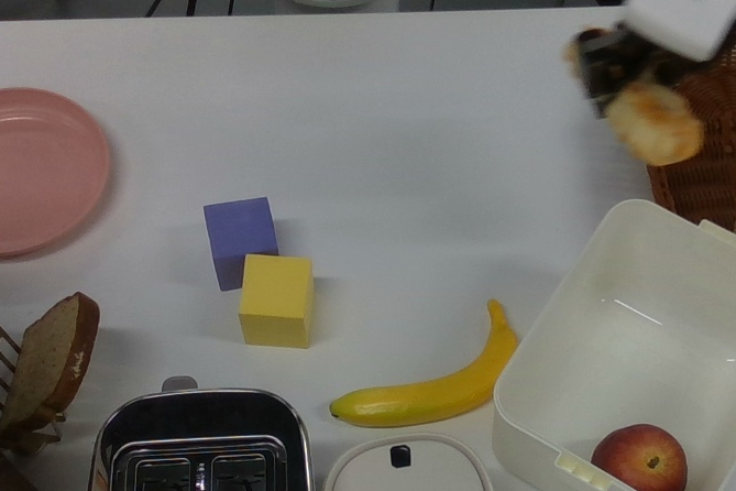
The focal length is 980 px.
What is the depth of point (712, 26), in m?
0.614
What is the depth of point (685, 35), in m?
0.618
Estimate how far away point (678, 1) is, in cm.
61.4
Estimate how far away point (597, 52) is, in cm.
72.8
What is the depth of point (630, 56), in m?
0.746
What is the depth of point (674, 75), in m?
0.788
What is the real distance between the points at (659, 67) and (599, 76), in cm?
8.5
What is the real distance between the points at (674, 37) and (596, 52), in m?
0.108
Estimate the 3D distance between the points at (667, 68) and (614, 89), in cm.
5.4
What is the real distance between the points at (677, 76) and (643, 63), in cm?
6.0
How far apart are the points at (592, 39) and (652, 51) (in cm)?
4.6
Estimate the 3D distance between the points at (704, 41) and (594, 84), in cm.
15.6
